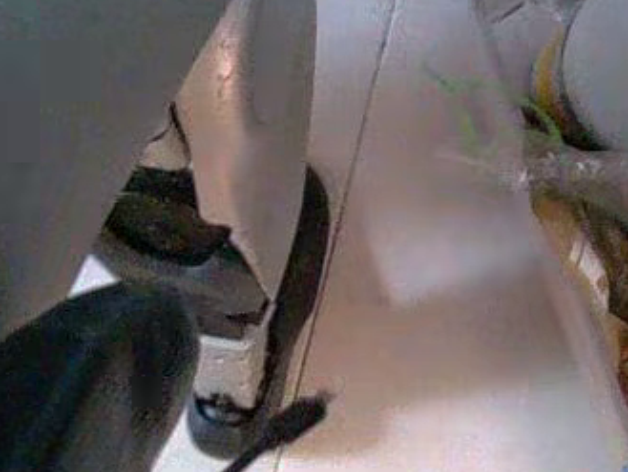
Input: Report the depth value at the spot at 403,321. Use cm. No need to be exact. Leave out the unit.
Output: 57
Input: Report the depth value at the spot at 79,400. Use cm. No need to be exact. Leave out the unit.
Output: 7
Input: Report the depth value at the spot at 346,159. Use cm. No need to be exact. Leave out the unit.
Output: 59
